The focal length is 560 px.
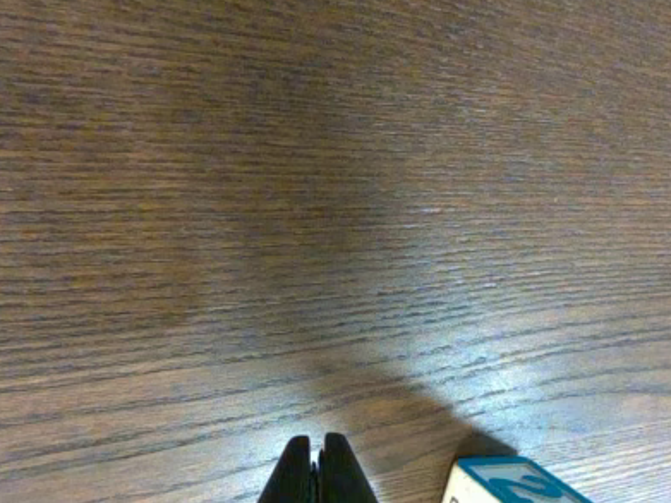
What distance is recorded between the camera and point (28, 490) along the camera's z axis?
0.345 feet

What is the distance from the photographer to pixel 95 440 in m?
0.109

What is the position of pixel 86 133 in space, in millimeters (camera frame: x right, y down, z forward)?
(-45, -21, 100)

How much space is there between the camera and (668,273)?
0.181m

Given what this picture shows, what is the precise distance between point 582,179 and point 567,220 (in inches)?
0.48

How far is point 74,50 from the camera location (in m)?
0.097

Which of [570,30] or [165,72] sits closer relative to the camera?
[165,72]

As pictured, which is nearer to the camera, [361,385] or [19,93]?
[19,93]

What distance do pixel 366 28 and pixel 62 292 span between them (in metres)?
0.082

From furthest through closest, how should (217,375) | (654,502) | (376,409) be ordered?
(654,502), (376,409), (217,375)

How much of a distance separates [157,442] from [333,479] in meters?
0.055

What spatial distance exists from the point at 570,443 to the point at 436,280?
0.260 feet

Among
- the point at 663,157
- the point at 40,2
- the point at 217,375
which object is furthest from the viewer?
the point at 663,157

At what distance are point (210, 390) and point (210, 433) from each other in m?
0.010

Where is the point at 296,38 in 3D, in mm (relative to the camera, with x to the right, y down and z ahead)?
(-8, -43, 115)

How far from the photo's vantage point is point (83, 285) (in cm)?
10.4

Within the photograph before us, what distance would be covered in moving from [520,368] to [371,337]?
0.052 m

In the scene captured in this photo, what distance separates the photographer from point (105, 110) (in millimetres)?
101

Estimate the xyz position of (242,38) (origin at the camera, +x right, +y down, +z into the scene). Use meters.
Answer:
(-0.018, -0.042, 0.110)

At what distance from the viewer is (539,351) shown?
16.1 centimetres

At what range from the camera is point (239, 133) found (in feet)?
0.369

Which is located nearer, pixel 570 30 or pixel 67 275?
pixel 67 275

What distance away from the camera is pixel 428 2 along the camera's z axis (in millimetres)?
126
